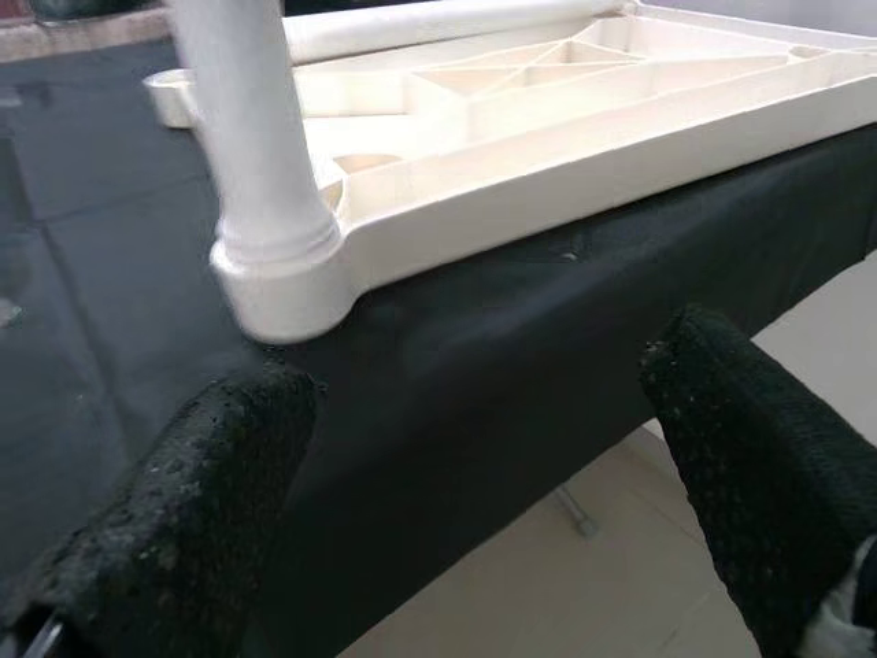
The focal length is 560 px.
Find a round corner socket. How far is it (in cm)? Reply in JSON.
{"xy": [291, 300], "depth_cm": 21.0}
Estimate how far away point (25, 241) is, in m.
0.307
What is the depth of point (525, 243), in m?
0.275
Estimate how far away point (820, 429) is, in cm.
6.5
